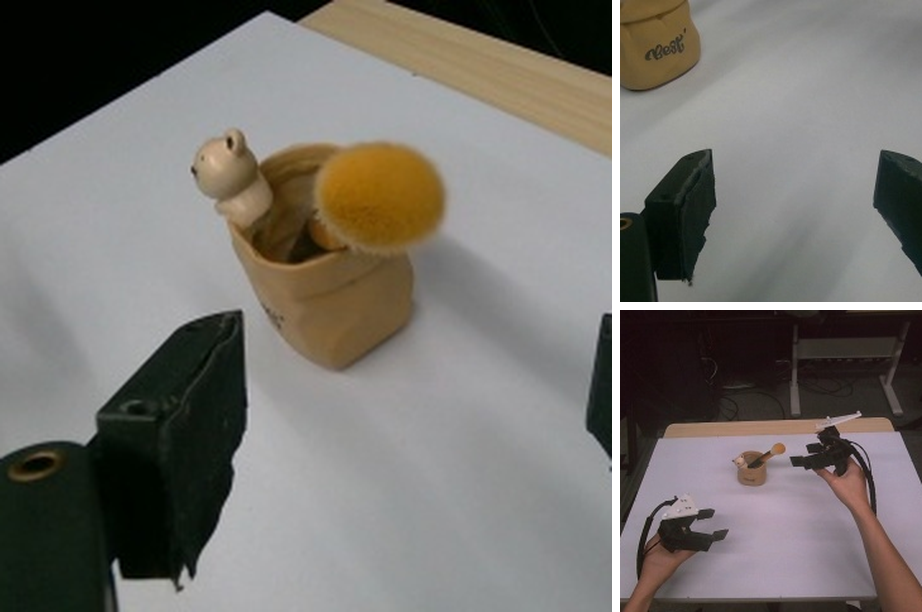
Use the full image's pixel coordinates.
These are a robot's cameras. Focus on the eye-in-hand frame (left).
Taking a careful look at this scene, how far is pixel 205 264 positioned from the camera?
0.342 m

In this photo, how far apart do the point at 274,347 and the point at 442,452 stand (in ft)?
0.338

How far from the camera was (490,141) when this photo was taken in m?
0.340

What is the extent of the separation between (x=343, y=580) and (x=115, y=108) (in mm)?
431

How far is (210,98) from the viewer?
1.518 feet

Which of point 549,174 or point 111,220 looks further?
point 111,220

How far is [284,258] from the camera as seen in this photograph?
270mm

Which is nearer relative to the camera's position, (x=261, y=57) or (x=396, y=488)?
(x=396, y=488)

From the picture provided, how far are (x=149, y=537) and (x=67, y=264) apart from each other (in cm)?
34.2

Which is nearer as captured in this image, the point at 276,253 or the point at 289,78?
the point at 276,253

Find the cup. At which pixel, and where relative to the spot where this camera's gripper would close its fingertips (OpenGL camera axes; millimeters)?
(335,299), offset (-8, 9, -119)

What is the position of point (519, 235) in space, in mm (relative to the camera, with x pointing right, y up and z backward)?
(115, 38, -289)

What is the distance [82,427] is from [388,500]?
165mm

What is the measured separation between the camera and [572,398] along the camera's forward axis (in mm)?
228

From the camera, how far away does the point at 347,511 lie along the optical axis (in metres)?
0.229

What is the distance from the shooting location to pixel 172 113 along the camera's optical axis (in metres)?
0.464

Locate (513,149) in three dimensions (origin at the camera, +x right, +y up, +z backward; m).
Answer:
(0.129, 0.097, -0.331)

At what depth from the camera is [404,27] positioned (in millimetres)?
507
